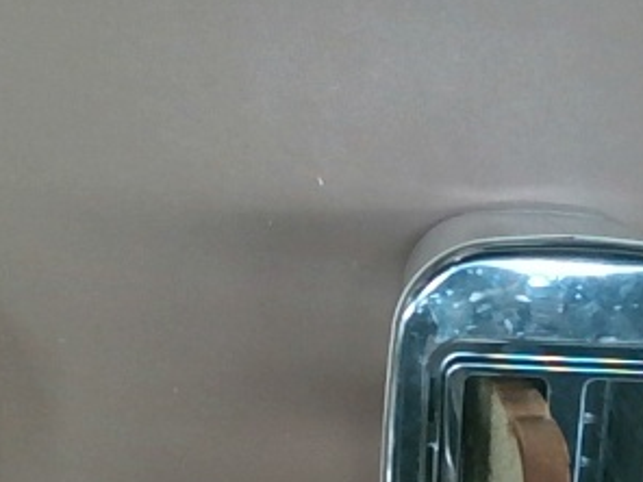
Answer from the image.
**Guess how far the surface at (259, 268) is from the lens.**
547 mm

**What's the 3D distance the surface at (631, 341) to the surface at (513, 57)?**
231 mm

**How far off is the surface at (392, 363) from the surface at (500, 87)?**
225 mm

**How far would I have to move to get from the surface at (400, 109) to the surface at (259, 268) in a straight line?**
134 mm

**What's the distance from my viewpoint to the surface at (400, 109)?**
526 mm

**which one closer to camera, the surface at (631, 341) or the surface at (513, 57)?**
The surface at (631, 341)

**If I'm looking through this camera, how far away is the surface at (392, 363)?**
364 mm

**Estimate depth: the surface at (500, 87).**
516 mm

